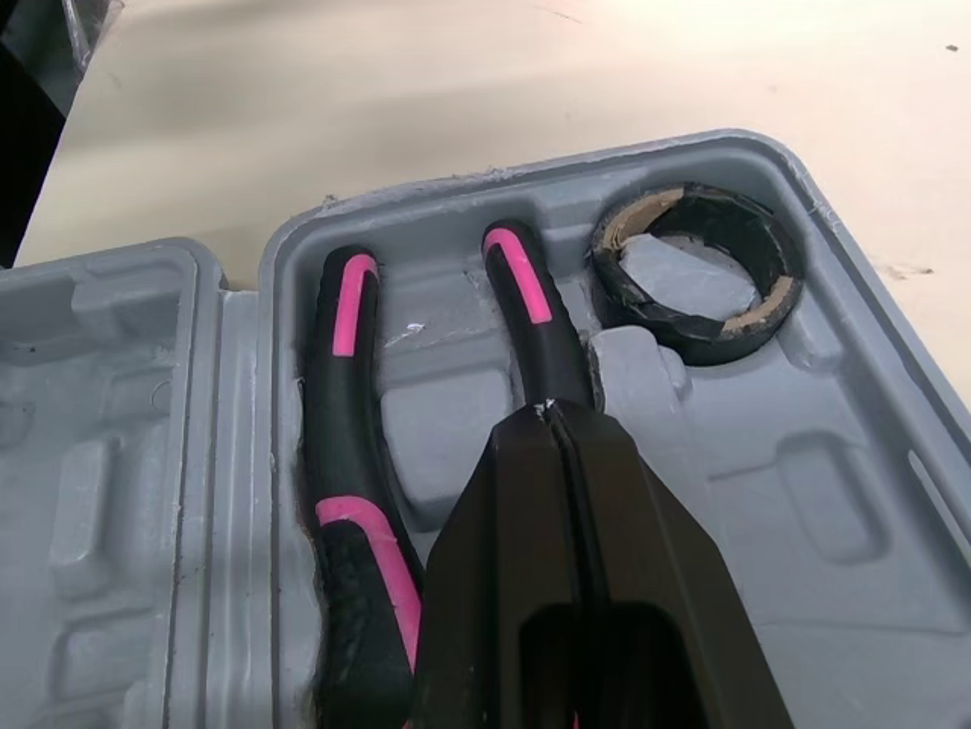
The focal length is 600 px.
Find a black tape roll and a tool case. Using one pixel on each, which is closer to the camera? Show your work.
Black tape roll: pixel (730, 220), depth ~ 13.4 cm
Tool case: pixel (160, 591), depth ~ 9.8 cm
Depths: 9.8 < 13.4
Closer: tool case
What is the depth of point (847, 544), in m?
0.102
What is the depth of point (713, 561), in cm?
6.5
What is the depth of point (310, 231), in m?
0.135
